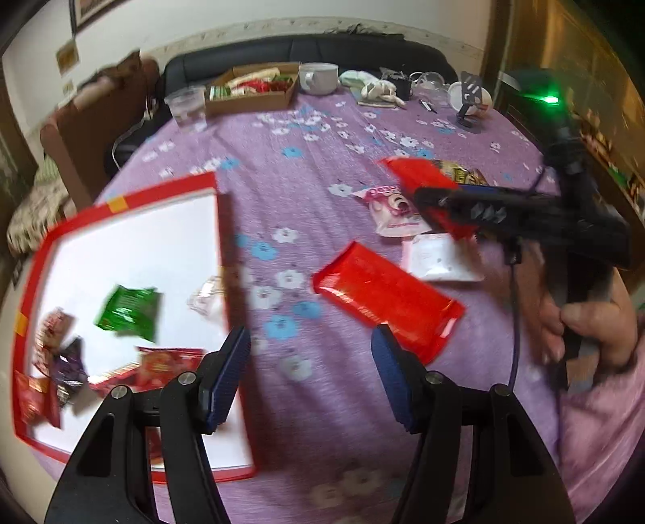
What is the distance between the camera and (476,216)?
0.355 feet

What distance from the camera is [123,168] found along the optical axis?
0.30 m

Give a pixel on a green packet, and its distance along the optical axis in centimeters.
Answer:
(129, 312), 14.2 centimeters

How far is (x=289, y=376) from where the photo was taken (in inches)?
5.74

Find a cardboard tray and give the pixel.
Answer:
(250, 91)

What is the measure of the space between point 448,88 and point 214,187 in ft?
1.85

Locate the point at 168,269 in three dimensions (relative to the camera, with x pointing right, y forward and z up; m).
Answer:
(-0.121, 0.189, -0.004)

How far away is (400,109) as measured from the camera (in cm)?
40.2

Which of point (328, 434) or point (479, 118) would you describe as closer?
point (328, 434)

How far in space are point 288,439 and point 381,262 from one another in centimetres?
13.7

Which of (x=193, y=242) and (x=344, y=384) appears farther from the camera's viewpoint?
(x=193, y=242)

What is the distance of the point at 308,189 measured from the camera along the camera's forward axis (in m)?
0.25

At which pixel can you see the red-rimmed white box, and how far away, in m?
[133,250], 0.199 m

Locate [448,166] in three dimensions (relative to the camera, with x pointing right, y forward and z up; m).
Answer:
(0.142, 0.213, 0.101)

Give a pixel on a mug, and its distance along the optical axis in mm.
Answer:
[319,77], 394 mm

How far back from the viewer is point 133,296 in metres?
0.15

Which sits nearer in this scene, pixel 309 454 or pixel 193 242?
pixel 309 454

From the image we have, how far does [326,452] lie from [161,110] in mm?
1665

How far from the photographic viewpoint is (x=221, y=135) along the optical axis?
1.085 feet

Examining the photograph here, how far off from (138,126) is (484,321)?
5.072 feet

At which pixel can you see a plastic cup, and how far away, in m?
(188,107), 0.317 m

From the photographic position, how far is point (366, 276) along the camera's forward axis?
17.4cm
